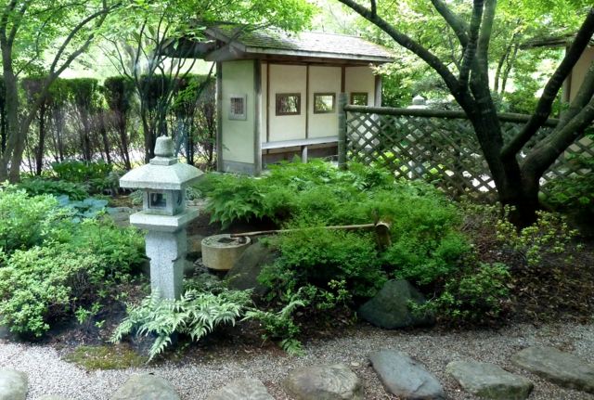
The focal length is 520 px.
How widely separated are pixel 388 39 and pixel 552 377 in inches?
575

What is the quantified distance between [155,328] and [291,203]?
1.97 meters

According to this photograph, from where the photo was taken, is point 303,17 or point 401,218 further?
point 303,17

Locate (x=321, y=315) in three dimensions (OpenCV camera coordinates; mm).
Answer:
(175, 820, 3719)

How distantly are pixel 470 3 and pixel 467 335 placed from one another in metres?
9.31

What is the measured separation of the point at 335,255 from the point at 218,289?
2.97 ft

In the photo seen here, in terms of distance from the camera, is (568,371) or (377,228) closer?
(568,371)

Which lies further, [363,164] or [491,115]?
[363,164]

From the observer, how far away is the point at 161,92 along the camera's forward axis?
10266 millimetres

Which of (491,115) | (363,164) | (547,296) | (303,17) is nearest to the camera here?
(547,296)

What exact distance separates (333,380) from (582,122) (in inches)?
136

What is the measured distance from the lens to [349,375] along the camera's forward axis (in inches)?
118

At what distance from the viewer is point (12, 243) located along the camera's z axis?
4.36 m

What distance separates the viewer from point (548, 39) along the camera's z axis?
9.05 meters

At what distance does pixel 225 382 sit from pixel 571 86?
939cm

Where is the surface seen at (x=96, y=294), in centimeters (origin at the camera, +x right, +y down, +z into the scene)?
(-146, 69, 380)

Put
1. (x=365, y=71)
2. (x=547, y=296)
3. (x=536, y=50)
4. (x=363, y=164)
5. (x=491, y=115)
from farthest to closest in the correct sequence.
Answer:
(x=365, y=71), (x=536, y=50), (x=363, y=164), (x=491, y=115), (x=547, y=296)

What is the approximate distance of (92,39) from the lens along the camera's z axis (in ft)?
25.5

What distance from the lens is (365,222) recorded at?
4531 millimetres

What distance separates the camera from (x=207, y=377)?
9.98 ft

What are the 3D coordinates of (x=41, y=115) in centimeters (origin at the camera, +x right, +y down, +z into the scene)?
(-478, -158, 976)

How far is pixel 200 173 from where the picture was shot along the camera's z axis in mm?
3637

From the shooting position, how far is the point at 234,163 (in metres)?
11.6
